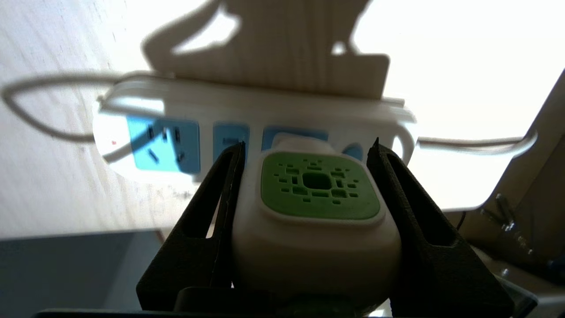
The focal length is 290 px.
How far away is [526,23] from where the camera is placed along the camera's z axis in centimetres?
15.2

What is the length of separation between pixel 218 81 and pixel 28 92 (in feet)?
0.350

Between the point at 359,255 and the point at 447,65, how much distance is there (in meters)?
0.144

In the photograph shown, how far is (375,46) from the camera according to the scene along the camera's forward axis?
155 millimetres

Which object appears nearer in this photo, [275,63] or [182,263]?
[182,263]

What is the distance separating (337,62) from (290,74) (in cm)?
2.7

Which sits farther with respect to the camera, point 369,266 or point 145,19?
point 145,19

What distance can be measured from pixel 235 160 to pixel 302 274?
4.9cm

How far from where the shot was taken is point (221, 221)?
0.081m

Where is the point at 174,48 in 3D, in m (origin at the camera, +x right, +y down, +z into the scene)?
(-0.056, -0.059, 0.149)

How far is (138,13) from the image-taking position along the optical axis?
0.137 metres

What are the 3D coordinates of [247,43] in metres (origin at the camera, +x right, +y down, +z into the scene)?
(-0.018, -0.061, 0.150)

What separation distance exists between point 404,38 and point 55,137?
21.8cm

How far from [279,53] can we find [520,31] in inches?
5.17

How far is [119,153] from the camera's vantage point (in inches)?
6.32

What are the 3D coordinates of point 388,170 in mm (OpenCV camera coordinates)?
(36, 3, 97)

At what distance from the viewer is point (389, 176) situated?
95 mm

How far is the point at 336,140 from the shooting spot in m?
0.153

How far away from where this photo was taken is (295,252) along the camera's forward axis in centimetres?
7.0

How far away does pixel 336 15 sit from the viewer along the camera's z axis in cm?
14.3
